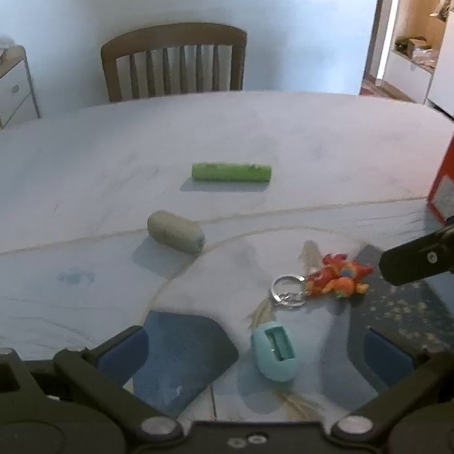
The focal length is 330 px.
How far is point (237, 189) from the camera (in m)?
0.33
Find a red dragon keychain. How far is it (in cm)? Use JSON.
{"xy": [336, 279], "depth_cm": 24.6}
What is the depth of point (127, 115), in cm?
43.2
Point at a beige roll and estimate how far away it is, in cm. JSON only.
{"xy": [175, 231], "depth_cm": 25.7}
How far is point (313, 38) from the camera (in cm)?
104.9
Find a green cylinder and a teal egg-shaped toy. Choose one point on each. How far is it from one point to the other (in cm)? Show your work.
Green cylinder: pixel (231, 172), depth: about 32.6 cm
Teal egg-shaped toy: pixel (275, 351), depth: about 19.7 cm
Gap across the image: about 14.5 cm
Depth gap = 32.6 - 19.7 = 12.9 cm
Distance = sqrt(gap across the image^2 + depth gap^2) = sqrt(14.5^2 + 12.9^2) = 19.4 cm
